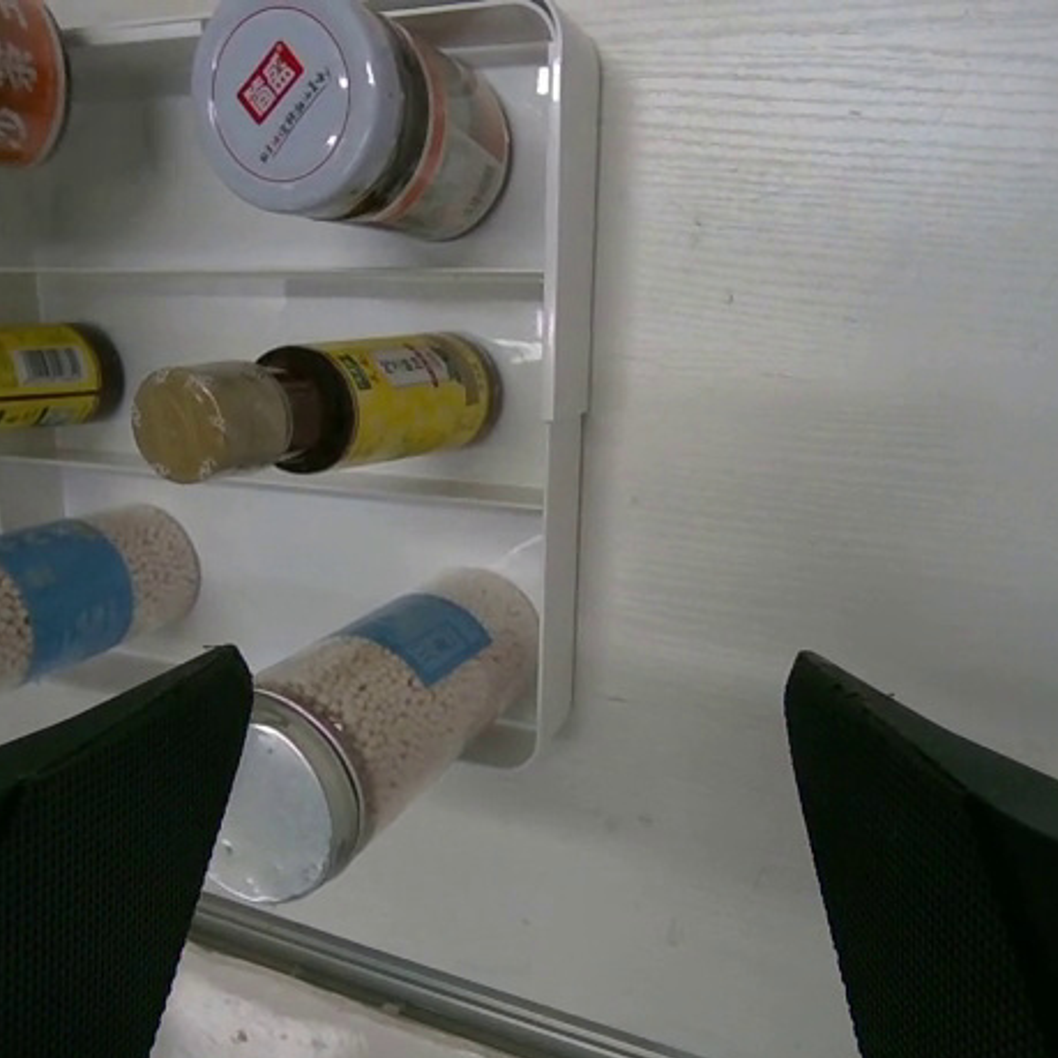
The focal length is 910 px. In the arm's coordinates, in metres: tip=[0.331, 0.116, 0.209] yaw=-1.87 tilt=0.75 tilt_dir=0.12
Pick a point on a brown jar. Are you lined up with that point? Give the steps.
Brown jar: pixel (314, 409)
Where the gripper would land if lowered straight down: (730, 507)
Gap right in the image ≈ -0.092 m
Gap up in the image ≈ 0.038 m
Image right, in the arm's axes = (cos(yaw), sin(yaw)) = (cos(-1.87), sin(-1.87)) = (-0.295, -0.956)
Image up, in the arm's axes = (-sin(yaw), cos(yaw)) = (0.956, -0.295)
Move = gap right × image right + gap up × image up = -0.092 × (-0.295, -0.956) + 0.038 × (0.956, -0.295) = (0.063, 0.077) m
Goal = tip + move = (0.331, 0.116) + (0.063, 0.077) = (0.394, 0.193) m
Distance to move = √(0.063² + 0.077²) = 0.099 m
Lined up (within 0.02 m)? 0.099 ≥ 0.02, so no
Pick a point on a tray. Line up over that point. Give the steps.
Tray: pixel (125, 240)
Where the gripper would land if lowered straight down: (730, 507)
Gap right in the image ≈ -0.263 m
Gap up in the image ≈ 0.102 m
Image right, in the arm's axes = (cos(yaw), sin(yaw)) = (cos(-1.87), sin(-1.87)) = (-0.295, -0.956)
Image up, in the arm's axes = (-sin(yaw), cos(yaw)) = (0.956, -0.295)
Move = gap right × image right + gap up × image up = -0.263 × (-0.295, -0.956) + 0.102 × (0.956, -0.295) = (0.175, 0.221) m
Goal = tip + move = (0.331, 0.116) + (0.175, 0.221) = (0.506, 0.337) m
Distance to move = √(0.175² + 0.221²) = 0.282 m
Lined up before the move (within 0.02 m)? 0.282 ≥ 0.02, so no
